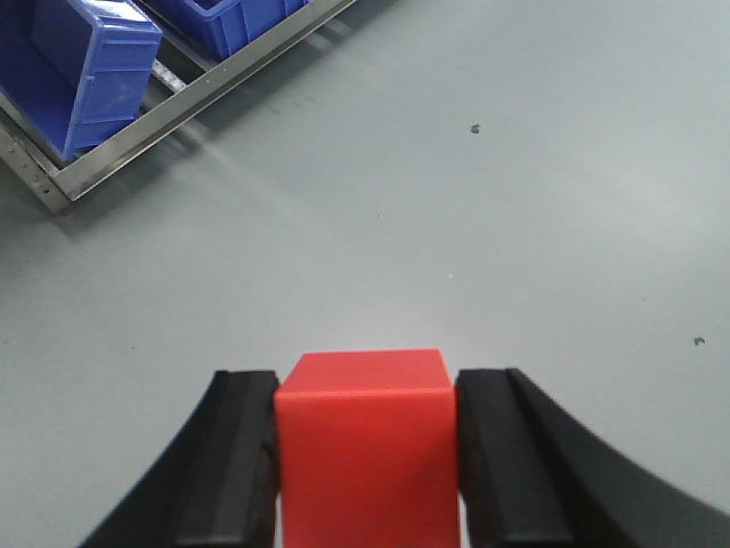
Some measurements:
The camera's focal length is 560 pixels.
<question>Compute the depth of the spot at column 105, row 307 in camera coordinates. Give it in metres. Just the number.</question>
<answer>1.285</answer>
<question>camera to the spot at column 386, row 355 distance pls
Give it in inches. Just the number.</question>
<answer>5.0</answer>
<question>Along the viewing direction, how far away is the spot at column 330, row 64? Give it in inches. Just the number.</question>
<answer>69.2</answer>
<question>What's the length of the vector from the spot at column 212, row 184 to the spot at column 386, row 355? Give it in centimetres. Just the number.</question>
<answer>143.5</answer>
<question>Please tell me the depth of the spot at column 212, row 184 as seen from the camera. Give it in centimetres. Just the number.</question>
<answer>149.0</answer>
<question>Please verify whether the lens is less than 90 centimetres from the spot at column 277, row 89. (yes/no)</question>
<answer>no</answer>
